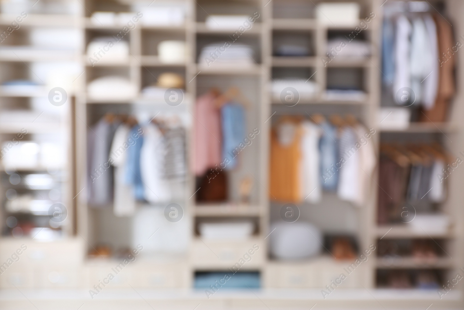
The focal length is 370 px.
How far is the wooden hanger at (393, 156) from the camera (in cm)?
303.3
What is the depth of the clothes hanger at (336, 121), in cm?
315.0
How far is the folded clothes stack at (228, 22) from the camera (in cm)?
292.2
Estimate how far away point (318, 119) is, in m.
3.07
